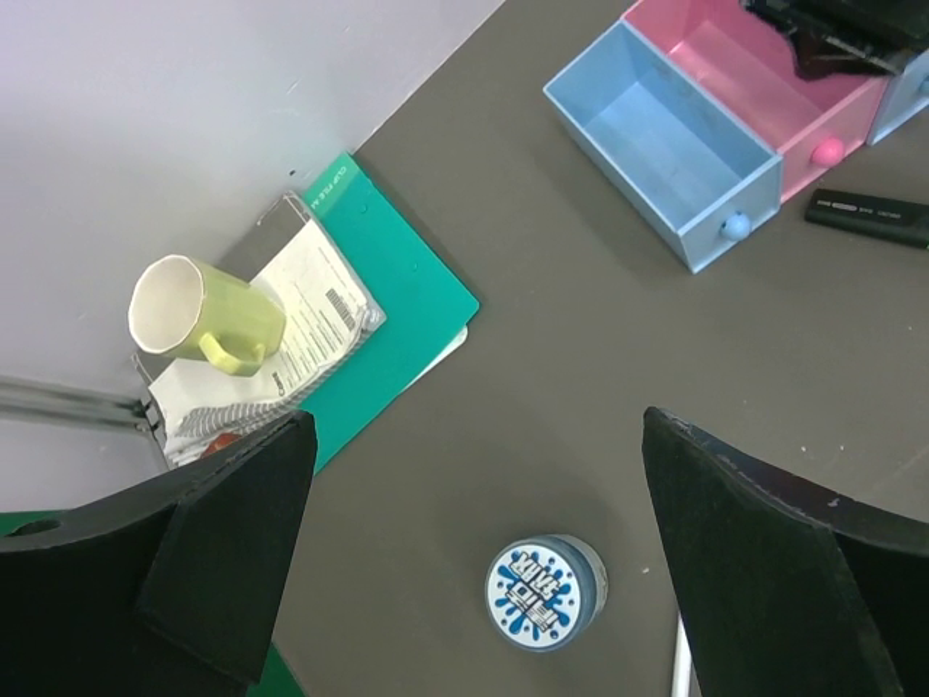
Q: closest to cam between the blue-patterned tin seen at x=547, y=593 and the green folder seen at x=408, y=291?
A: blue-patterned tin
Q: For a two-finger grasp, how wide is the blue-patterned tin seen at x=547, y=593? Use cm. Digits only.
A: 8.3
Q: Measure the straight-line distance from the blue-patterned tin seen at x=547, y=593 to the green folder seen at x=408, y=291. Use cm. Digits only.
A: 28.0
